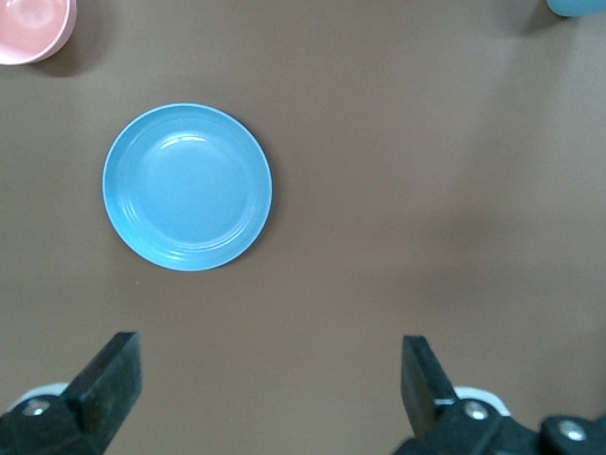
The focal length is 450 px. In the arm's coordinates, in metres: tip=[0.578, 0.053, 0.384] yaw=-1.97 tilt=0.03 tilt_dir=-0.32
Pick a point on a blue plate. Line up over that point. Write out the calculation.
Blue plate: at (188, 175)
Where the gripper would land: (293, 204)
Gap right in the image ≈ -0.127 m
Gap up in the image ≈ 0.038 m
Image right, in the arm's axes = (cos(yaw), sin(yaw)) = (cos(-1.97), sin(-1.97)) = (-0.389, -0.921)
Image up, in the arm's axes = (-sin(yaw), cos(yaw)) = (0.921, -0.389)
Move = gap right · image right + gap up · image up = -0.127 · (-0.389, -0.921) + 0.038 · (0.921, -0.389) = (0.084, 0.102) m
Target = tip + move = (0.578, 0.053) + (0.084, 0.102) = (0.662, 0.155) m
Length of the move = √(0.084² + 0.102²) = 0.132 m
Lined up before the move (within 0.02 m)? 0.132 ≥ 0.02, so no
